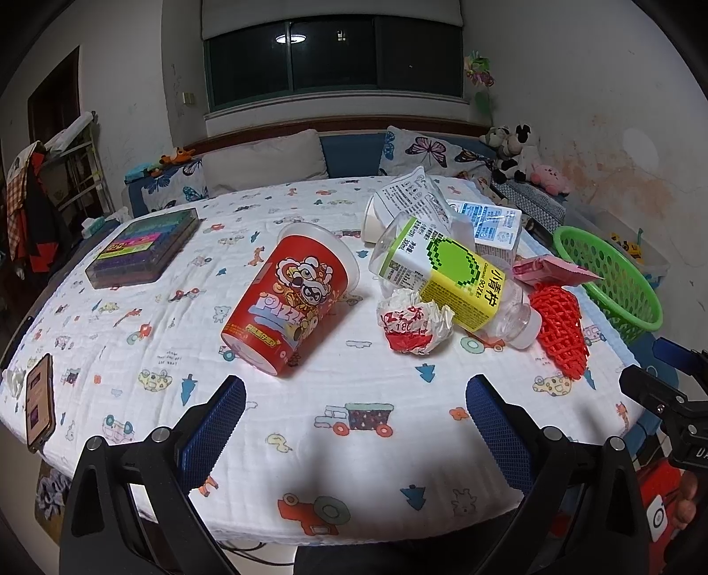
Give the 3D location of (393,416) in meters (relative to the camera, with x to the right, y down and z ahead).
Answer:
(0.030, 0.086, 0.188)

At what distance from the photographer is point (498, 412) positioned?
0.079 meters

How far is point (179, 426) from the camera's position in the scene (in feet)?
0.224

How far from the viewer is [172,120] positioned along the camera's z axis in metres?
1.116

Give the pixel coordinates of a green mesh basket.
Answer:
[606,276]

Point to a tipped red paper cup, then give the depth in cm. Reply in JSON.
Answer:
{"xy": [290, 300], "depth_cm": 20.4}

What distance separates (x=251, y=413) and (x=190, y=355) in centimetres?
9.9

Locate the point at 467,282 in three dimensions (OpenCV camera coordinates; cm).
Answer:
(9.1, -1.4, 20.4)

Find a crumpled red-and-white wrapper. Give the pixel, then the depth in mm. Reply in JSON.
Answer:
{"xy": [414, 320], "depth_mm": 203}

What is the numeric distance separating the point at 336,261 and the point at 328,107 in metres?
1.981

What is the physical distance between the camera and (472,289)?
0.663ft

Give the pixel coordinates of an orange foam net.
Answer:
(560,329)

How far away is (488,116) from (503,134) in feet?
1.586

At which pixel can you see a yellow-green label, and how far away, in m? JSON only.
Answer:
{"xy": [452, 276], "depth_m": 0.204}

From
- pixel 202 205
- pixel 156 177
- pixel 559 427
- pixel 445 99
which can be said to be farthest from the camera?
pixel 445 99

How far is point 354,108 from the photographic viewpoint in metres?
1.649

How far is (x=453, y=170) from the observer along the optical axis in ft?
3.872

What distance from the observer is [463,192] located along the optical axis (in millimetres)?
561

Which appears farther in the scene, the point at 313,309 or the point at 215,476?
the point at 313,309

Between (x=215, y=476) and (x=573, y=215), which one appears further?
(x=573, y=215)

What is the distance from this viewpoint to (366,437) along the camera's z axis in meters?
0.176

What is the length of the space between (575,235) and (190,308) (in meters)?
0.668

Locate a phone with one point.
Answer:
(40, 402)
